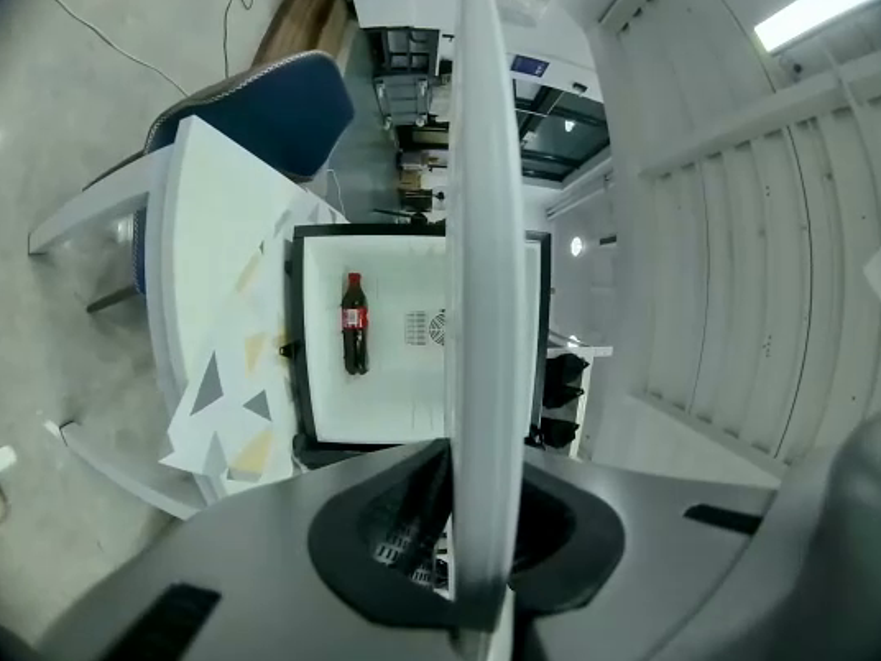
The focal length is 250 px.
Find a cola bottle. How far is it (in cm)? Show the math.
Position in the image: (354, 300)
Opposite edges: (355, 273), (355, 374)
Size in pixels = 374 - 273 = 101 px
Physical size ≈ 23.6 cm
Depth = focal length × physical size / size in pixels = 250 × 23.6 / 101 = 58.4 cm
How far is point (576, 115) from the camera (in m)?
3.215
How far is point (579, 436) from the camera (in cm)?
119.0
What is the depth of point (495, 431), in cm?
6.1
